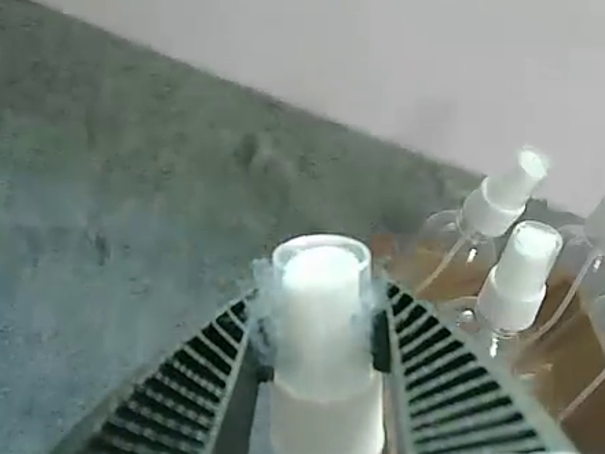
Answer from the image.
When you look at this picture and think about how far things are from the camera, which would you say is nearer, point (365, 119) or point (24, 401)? point (24, 401)
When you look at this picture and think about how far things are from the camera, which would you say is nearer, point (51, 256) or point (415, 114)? point (51, 256)
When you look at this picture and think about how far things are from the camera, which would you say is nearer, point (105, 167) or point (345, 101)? point (105, 167)
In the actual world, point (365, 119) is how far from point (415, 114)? around 1.5 inches
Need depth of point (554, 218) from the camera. around 20.3 inches
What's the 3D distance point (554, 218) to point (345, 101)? around 8.0 inches
